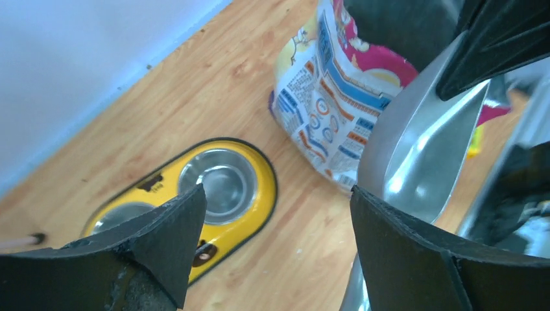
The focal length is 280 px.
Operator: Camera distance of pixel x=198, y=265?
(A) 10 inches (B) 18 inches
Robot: B
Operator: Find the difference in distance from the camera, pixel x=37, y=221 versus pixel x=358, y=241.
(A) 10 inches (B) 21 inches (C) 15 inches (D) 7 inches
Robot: C
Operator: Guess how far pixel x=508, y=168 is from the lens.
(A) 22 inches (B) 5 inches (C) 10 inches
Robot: A
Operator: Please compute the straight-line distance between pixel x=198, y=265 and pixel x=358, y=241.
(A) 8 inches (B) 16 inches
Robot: B
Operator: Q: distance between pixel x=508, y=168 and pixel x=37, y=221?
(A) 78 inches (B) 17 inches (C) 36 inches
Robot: C
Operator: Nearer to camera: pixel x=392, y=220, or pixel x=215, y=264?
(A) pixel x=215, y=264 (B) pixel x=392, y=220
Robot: B
